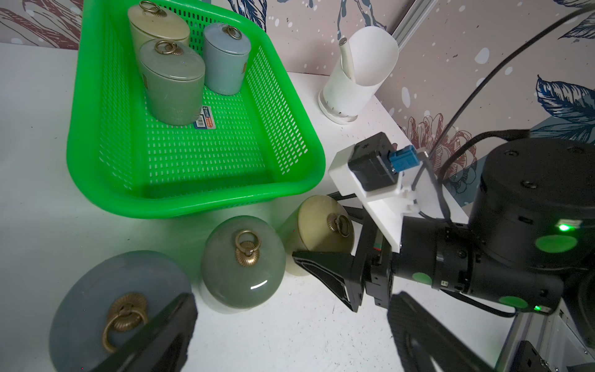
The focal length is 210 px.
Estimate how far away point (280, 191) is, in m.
0.23
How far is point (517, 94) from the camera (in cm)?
50.0
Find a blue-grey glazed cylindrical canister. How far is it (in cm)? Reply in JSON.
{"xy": [96, 290], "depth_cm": 14.1}
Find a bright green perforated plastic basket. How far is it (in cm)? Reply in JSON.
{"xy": [192, 205], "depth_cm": 18.8}
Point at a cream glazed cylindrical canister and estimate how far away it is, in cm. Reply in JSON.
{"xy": [322, 225], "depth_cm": 24.0}
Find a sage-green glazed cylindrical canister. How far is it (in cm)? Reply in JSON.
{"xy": [244, 276], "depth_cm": 18.1}
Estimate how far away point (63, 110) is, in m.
0.28
